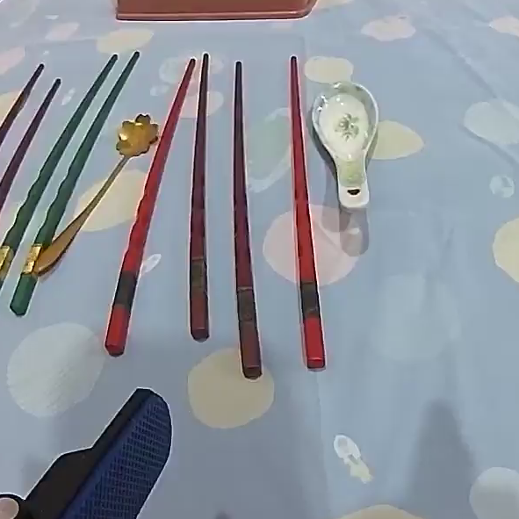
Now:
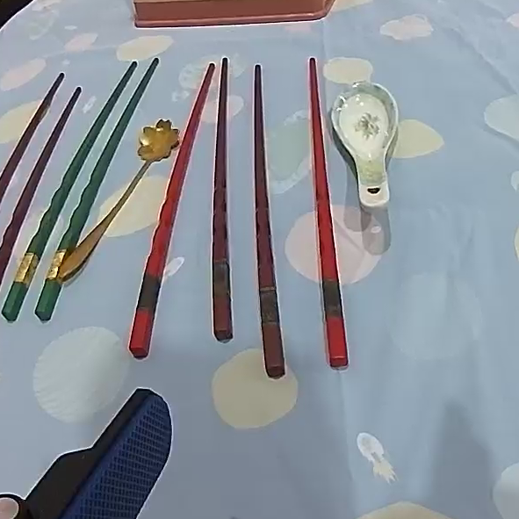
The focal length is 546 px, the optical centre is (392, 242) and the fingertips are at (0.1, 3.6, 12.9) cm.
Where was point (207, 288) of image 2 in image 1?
[184, 286]
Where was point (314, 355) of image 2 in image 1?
[291, 355]
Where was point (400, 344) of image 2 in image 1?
[377, 345]
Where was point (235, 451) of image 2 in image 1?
[212, 450]
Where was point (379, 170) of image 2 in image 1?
[359, 171]
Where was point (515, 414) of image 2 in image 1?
[493, 417]
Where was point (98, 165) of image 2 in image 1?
[76, 159]
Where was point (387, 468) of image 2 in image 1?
[364, 470]
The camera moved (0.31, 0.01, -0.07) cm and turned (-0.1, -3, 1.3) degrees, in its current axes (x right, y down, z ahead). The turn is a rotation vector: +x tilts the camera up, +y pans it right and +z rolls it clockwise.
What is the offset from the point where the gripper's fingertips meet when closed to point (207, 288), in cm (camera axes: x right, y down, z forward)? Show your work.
Same point in image 1: (184, 286)
Lens distortion: too large to triangulate
Estimated depth: about 23.3 cm
Right of the camera: about -8.3 cm
Down from the camera: about 2.0 cm
From the fingertips = (right, down, depth) - fingertips = (-8.3, 2.0, 23.3) - (0.1, 3.6, 12.9) = (-8.4, -1.6, 10.4) cm
If I closed now, would that point be between the fingertips? no
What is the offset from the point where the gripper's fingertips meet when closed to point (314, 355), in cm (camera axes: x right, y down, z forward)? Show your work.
Same point in image 1: (291, 355)
Lens distortion: too large to triangulate
Estimated depth: about 21.1 cm
Right of the camera = (x - centre x) * depth / focal length = (314 - 392) * 21.1 / 546 = -3.0 cm
Down from the camera = (y - centre y) * depth / focal length = (355 - 242) * 21.1 / 546 = 4.4 cm
From the fingertips = (right, down, depth) - fingertips = (-3.0, 4.4, 21.1) - (0.1, 3.6, 12.9) = (-3.1, 0.8, 8.2) cm
If I closed now, would that point be between the fingertips? no
